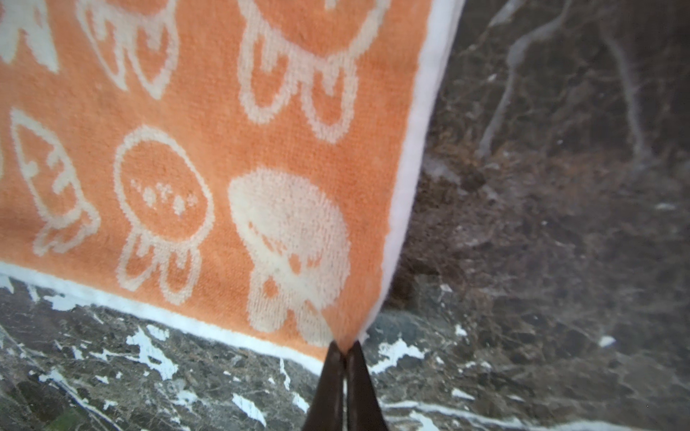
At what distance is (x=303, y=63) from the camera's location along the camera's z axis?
0.082 metres

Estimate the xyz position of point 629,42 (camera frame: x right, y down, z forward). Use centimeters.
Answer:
(7.8, -4.4, 6.5)

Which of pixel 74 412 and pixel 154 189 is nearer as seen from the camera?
pixel 154 189

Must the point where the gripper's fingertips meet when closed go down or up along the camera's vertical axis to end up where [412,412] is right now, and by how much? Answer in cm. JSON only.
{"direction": "down", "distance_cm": 4.5}

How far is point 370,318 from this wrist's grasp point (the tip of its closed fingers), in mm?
20

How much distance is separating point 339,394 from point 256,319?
0.066 metres

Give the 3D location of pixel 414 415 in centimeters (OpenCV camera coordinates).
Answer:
(3.7, 9.7, 12.5)

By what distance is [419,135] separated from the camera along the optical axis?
82 mm

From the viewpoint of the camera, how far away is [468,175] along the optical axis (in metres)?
0.084

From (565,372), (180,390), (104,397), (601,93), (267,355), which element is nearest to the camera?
(601,93)

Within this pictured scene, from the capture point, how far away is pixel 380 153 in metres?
0.086

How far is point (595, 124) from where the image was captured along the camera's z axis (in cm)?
7.2

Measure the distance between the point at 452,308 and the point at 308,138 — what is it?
0.285ft

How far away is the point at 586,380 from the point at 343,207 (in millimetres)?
121

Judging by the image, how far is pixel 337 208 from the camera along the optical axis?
3.70 inches

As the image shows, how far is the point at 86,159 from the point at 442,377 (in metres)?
0.188

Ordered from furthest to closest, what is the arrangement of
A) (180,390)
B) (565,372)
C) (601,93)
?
(180,390), (565,372), (601,93)

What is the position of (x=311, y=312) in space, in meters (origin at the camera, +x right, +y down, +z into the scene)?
(-0.014, 0.041, 0.110)

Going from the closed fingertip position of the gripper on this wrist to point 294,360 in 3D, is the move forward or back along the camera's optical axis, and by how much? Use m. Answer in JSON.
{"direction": "forward", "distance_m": 0.033}

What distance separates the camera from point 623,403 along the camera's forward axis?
10.0 centimetres

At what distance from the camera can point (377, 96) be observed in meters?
0.081

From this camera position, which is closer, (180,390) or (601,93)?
(601,93)

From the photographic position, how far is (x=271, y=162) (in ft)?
0.306

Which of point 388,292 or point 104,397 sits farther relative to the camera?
point 104,397

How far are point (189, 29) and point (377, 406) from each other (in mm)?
126

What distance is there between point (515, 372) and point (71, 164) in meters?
0.218

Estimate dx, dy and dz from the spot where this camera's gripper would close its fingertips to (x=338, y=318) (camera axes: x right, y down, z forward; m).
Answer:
(-0.001, -0.008, 0.012)
